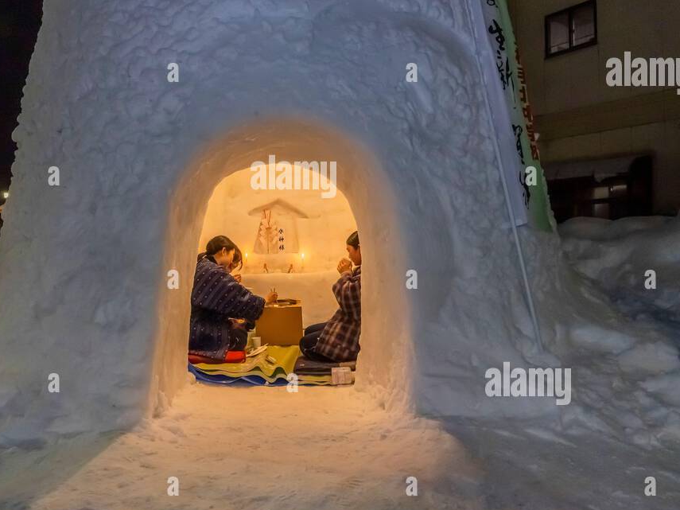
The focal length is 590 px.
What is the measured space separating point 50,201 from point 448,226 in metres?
2.77

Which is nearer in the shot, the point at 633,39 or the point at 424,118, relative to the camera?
the point at 424,118

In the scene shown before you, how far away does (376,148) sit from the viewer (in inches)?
160

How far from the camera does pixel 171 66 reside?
155 inches

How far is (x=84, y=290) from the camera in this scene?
12.4ft

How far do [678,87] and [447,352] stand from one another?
7.60 meters

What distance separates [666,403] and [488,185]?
172cm

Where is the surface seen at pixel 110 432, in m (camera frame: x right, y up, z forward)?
(-1.38, -1.06, 3.54)

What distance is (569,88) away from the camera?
35.3ft

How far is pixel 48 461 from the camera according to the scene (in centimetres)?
320

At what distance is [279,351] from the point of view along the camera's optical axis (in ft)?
21.8

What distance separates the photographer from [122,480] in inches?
118

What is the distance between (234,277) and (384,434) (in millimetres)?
2609

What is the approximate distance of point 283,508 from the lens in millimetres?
2814

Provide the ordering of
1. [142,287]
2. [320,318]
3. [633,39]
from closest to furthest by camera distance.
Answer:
[142,287]
[320,318]
[633,39]

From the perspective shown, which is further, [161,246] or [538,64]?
[538,64]

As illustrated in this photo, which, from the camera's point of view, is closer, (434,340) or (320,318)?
(434,340)

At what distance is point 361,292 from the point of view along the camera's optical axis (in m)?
5.32

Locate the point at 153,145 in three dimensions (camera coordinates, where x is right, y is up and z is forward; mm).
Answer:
(-1255, 734, 3883)

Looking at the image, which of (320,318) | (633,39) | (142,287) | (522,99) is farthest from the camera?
(633,39)

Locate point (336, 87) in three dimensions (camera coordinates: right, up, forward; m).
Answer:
(-0.02, 1.14, 4.01)

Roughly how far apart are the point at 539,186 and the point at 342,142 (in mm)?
1742

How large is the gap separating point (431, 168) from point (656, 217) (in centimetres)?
297
